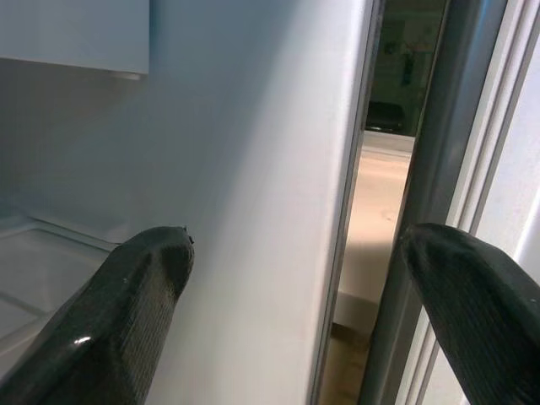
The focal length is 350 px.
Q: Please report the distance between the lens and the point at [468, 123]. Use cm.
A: 14.3 centimetres
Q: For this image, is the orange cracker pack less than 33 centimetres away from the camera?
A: Not in this picture
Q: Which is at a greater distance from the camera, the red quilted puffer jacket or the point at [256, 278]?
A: Red quilted puffer jacket not found
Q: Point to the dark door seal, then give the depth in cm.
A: [413, 169], 16.3 centimetres
